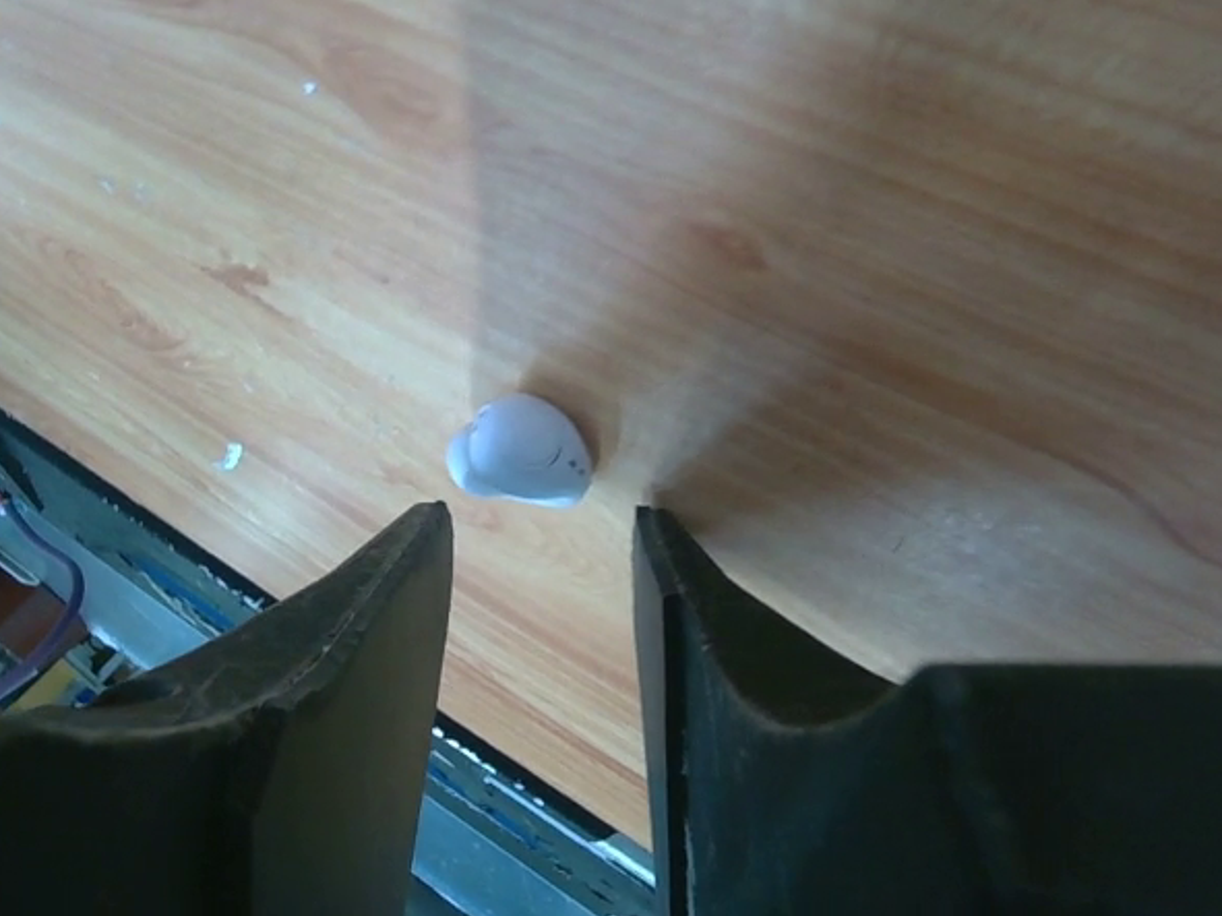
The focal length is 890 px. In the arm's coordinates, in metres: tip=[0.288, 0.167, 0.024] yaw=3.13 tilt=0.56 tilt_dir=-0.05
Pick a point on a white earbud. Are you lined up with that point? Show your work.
White earbud: at (517, 453)
Going straight down, the gripper lands at: (547, 510)
Offset right in the image ~ -0.003 m
Offset up in the image ~ 0.014 m
Image right, in the arm's axes = (cos(yaw), sin(yaw)) = (cos(3.13), sin(3.13)) = (-1.000, 0.012)
Image up, in the arm's axes = (-sin(yaw), cos(yaw)) = (-0.012, -1.000)
Move = offset right * image right + offset up * image up = -0.003 * (-1.000, 0.012) + 0.014 * (-0.012, -1.000) = (0.003, -0.014) m
New position = tip + move = (0.288, 0.167) + (0.003, -0.014) = (0.291, 0.153) m
Length of the move = sqrt(0.003**2 + (-0.014)**2) = 0.014 m
Lined up (within 0.02 m)? 0.014 < 0.02, so yes
